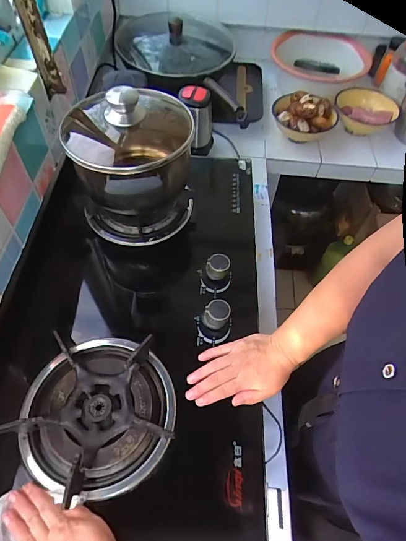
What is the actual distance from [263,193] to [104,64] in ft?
2.08

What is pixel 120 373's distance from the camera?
0.51 metres

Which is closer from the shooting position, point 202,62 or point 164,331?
point 202,62

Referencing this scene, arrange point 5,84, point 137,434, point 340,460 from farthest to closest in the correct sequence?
point 5,84 → point 137,434 → point 340,460

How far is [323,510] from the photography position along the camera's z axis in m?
0.46

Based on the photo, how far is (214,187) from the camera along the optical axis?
5.750 ft

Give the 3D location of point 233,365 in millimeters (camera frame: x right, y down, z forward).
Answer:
(44, 140, 519)

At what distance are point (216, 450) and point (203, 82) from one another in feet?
3.14

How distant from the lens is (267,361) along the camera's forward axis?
1.685 feet

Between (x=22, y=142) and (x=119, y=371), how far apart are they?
1.905 ft

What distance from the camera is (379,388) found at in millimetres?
279

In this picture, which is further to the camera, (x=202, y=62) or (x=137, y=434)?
(x=202, y=62)

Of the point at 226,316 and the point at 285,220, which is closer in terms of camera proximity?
the point at 226,316

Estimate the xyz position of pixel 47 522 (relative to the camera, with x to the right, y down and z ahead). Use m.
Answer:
(-0.180, 0.292, 0.408)

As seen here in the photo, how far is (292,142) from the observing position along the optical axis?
3.184ft

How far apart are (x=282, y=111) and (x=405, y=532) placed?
0.96 meters

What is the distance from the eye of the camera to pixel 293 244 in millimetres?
1561

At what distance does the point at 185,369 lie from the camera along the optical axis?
5.194 ft

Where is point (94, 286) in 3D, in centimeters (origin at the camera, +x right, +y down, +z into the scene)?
(-41.0, 6.2, 132.8)

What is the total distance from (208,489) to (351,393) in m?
0.73

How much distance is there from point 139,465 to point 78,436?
0.09 meters

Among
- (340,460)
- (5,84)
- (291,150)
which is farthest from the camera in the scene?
(291,150)

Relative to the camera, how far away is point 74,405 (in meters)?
0.48
